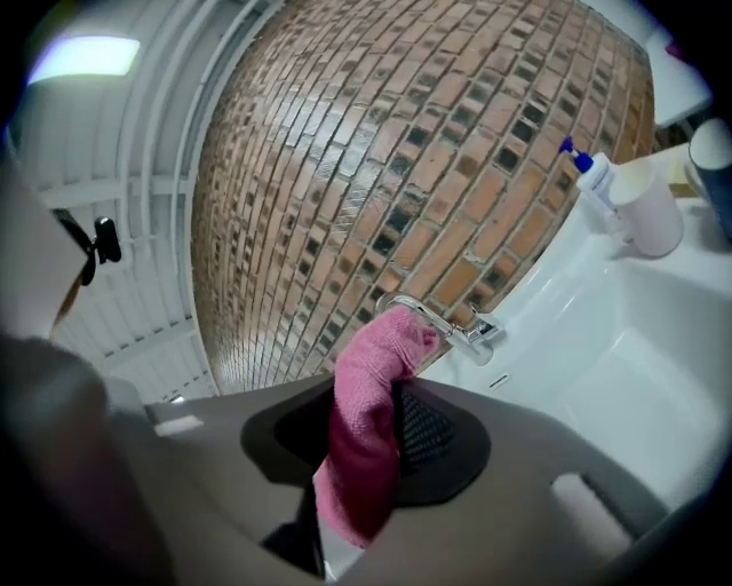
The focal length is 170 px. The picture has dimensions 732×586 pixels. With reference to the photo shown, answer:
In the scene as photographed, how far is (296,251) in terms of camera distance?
51.9 cm

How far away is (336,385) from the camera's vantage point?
87 mm

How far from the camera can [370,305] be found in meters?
0.468

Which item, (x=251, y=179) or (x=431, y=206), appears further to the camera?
(x=251, y=179)

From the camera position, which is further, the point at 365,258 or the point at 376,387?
the point at 365,258

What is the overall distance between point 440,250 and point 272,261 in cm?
55.3

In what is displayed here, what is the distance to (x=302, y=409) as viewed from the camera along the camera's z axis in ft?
0.206

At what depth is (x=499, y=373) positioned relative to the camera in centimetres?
26.2

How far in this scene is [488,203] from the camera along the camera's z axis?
28.4cm

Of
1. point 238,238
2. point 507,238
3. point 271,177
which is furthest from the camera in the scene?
point 238,238

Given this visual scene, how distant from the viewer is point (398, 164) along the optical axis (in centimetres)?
33.1

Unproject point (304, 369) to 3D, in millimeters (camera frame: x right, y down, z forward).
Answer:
(-279, 350, 703)

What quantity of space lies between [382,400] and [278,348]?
2.699 ft

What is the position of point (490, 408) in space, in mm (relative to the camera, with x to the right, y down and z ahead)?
(50, 49, 55)

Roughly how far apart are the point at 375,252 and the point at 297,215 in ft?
0.893

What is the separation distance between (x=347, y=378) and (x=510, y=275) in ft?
1.279

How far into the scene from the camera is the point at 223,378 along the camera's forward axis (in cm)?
167.1
